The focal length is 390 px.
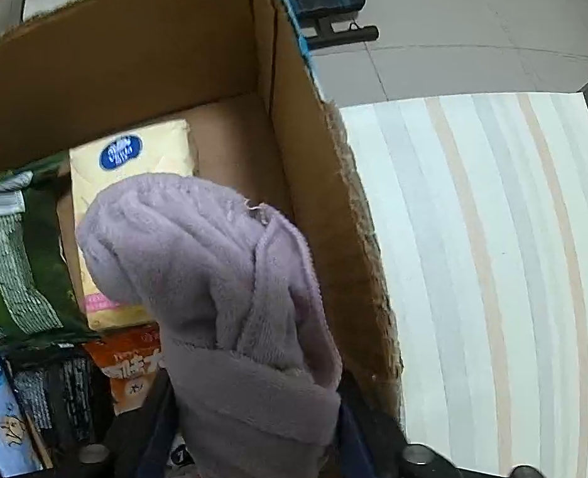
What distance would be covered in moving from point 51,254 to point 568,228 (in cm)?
32.6

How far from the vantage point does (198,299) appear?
0.090 m

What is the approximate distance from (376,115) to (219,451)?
7.79 inches

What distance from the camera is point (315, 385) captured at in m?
0.093

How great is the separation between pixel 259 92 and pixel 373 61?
0.899 meters

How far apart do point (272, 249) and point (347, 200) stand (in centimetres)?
2.5

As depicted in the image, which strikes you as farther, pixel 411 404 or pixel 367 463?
pixel 411 404

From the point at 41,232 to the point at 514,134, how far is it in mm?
296

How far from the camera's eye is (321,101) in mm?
106

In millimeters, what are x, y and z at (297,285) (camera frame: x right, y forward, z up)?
(1, 98, -12)

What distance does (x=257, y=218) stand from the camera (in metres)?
0.102

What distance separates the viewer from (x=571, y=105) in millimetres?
235

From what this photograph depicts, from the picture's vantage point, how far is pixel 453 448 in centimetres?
19.9

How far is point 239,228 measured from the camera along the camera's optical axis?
0.319 feet

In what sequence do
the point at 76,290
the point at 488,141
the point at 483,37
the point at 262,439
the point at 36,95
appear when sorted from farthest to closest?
the point at 483,37, the point at 488,141, the point at 76,290, the point at 36,95, the point at 262,439

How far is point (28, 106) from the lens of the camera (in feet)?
0.497

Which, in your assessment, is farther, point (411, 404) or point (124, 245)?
point (411, 404)

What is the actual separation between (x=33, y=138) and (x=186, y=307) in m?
0.164

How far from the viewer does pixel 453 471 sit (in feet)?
0.217

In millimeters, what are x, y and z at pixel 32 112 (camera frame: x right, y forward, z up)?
(-130, 157, 68)

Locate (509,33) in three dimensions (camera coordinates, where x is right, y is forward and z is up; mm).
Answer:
(739, 1030, 707)

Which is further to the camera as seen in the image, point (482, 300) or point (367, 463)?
point (482, 300)

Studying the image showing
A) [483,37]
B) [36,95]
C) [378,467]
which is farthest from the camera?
[483,37]
